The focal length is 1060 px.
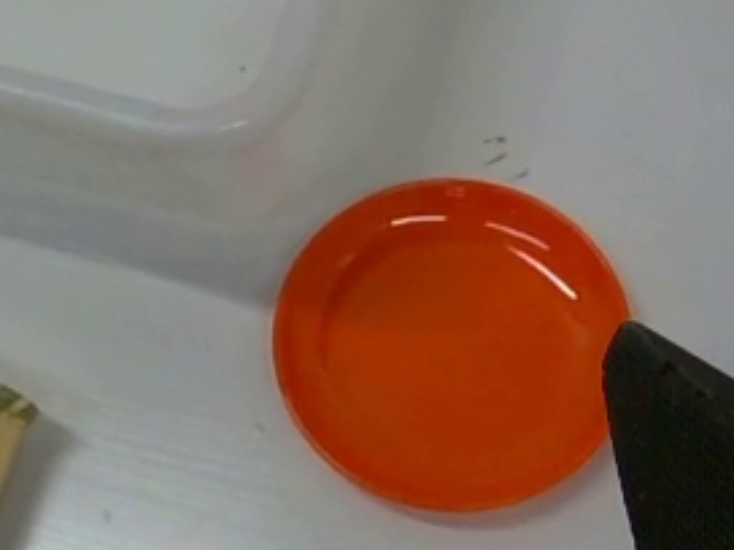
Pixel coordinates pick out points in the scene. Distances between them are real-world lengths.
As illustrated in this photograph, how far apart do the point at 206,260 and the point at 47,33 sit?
0.549ft

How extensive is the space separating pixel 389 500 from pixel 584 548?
78 mm

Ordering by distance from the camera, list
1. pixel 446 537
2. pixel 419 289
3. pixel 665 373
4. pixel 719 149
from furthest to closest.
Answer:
pixel 719 149
pixel 419 289
pixel 446 537
pixel 665 373

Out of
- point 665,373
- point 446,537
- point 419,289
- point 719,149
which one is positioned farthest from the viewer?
point 719,149

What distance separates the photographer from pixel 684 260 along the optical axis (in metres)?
0.473

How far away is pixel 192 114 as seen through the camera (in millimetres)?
372

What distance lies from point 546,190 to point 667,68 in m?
0.094

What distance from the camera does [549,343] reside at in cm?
45.4

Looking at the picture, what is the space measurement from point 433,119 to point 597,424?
0.556 ft

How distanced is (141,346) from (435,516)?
0.484 feet

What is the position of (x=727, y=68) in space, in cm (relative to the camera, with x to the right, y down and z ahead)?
(17.7, -10.2, 51.9)

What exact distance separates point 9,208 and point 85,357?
0.090 m

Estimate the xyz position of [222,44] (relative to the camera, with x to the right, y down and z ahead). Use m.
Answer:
(-0.075, -0.119, 0.541)

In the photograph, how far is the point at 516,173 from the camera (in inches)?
19.60

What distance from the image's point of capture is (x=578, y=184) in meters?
0.494

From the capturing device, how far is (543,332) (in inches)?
17.97

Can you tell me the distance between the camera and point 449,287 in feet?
1.536

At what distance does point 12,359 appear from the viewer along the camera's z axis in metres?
0.469

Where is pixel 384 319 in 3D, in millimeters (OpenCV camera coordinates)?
(7, 19, 463)

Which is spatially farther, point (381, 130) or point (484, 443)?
point (381, 130)

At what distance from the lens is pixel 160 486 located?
44.0cm

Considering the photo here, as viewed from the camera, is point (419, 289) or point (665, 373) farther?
point (419, 289)

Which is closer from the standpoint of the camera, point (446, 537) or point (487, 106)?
point (446, 537)
